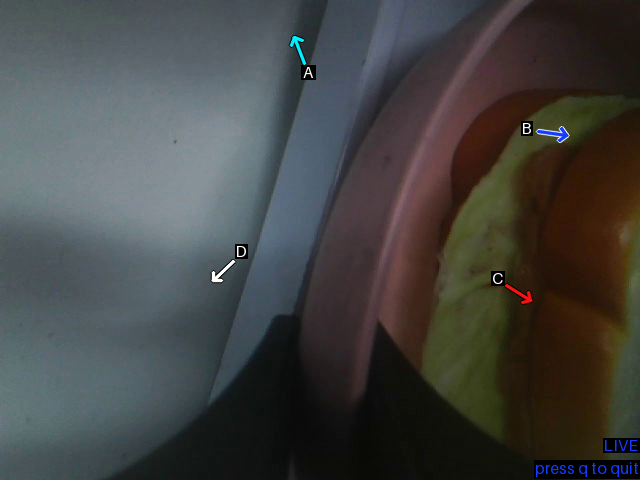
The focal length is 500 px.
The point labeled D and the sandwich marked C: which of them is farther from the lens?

point labeled D

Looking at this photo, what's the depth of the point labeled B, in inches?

4.8

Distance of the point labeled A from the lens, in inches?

6.7

